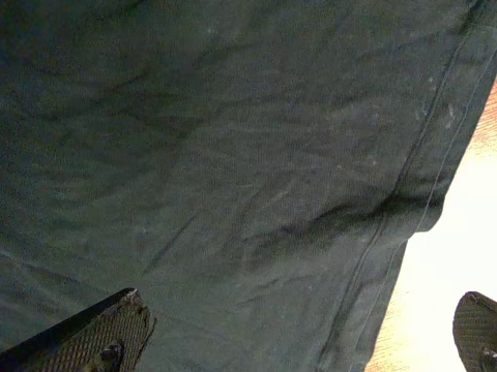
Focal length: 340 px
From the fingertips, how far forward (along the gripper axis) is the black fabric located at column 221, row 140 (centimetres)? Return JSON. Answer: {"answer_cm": 15.0}
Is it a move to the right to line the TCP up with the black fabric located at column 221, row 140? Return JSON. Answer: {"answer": false}
